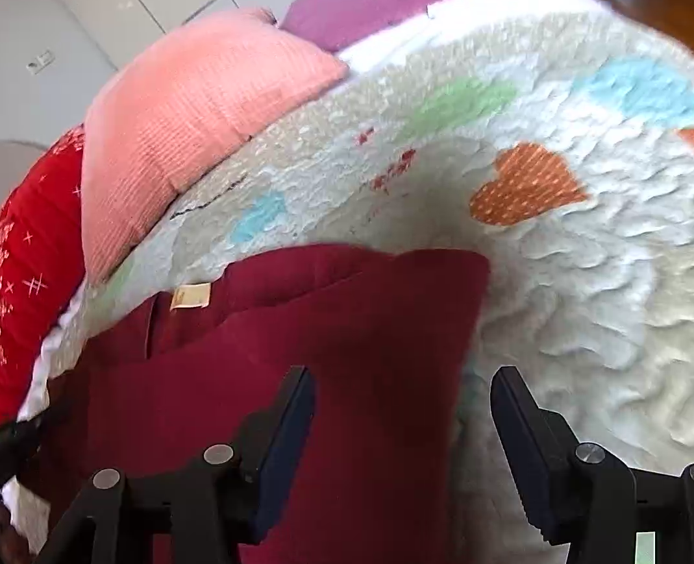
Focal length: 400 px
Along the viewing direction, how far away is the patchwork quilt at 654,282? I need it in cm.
12.9 cm.

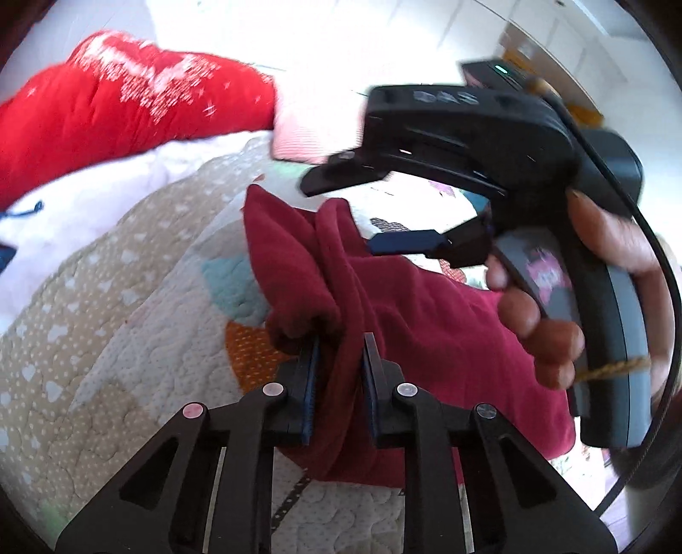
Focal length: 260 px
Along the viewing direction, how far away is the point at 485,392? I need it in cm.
20.0 cm.

